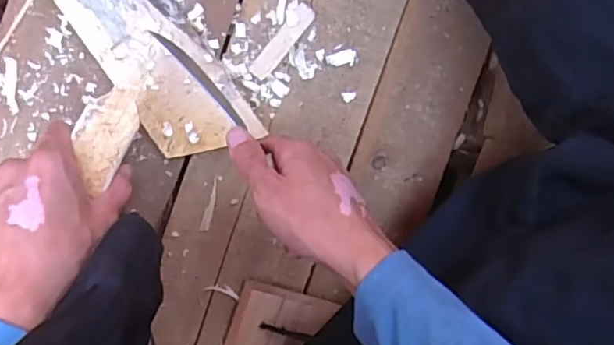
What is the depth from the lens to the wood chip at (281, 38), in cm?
51.4
